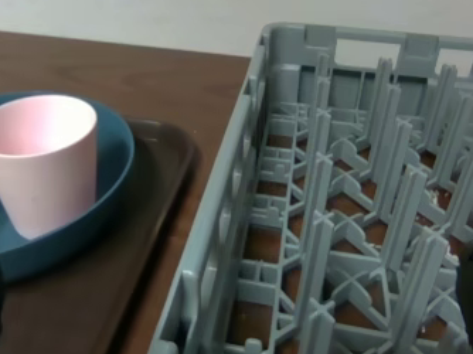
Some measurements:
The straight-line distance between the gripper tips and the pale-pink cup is 265 millimeters.
